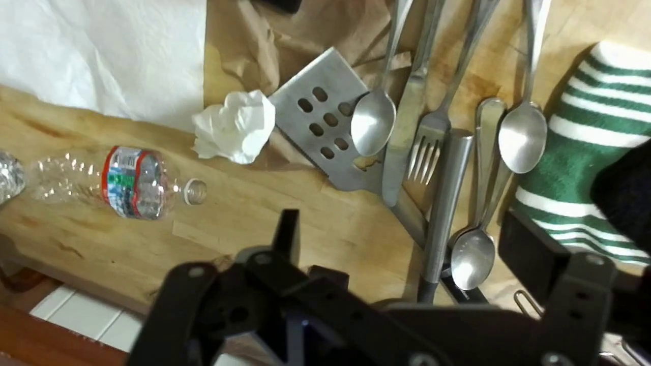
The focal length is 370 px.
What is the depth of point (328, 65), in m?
0.308
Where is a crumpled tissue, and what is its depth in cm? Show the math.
Pixel: (236, 127)
Opposite edges: (234, 91), (234, 162)
Apparent size = 162 - 91 = 71 px
Real size ≈ 6.6 cm
Distance from the camera = focal length × real size / apparent size = 370 × 6.6 / 71 = 34.4 cm
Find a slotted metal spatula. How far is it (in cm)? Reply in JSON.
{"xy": [328, 134], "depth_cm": 34.4}
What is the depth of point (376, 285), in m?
0.434
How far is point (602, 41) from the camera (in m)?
0.272
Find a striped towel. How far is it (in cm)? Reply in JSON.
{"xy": [585, 142], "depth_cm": 29.1}
